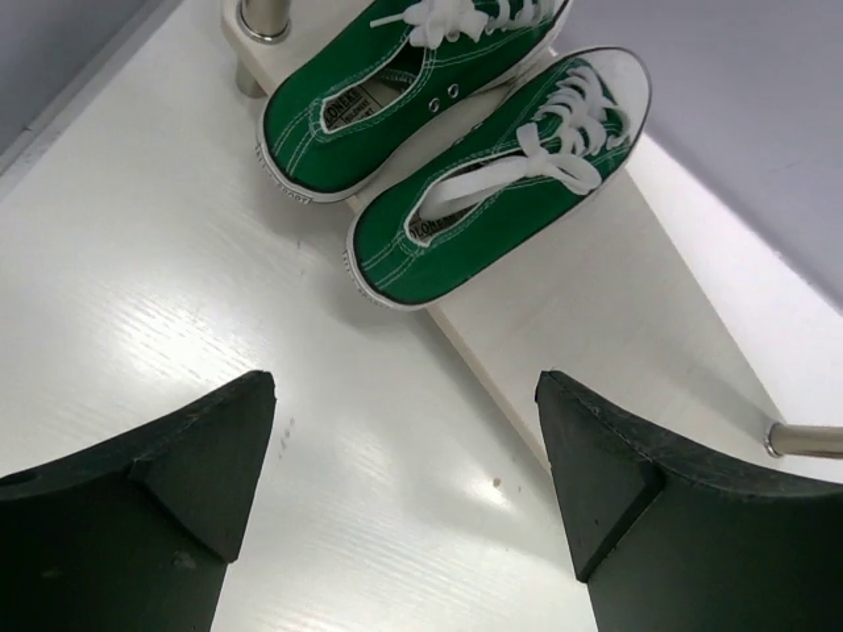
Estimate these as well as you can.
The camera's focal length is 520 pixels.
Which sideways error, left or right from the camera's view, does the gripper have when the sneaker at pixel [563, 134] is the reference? left
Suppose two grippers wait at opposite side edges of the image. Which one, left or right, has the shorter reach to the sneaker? right
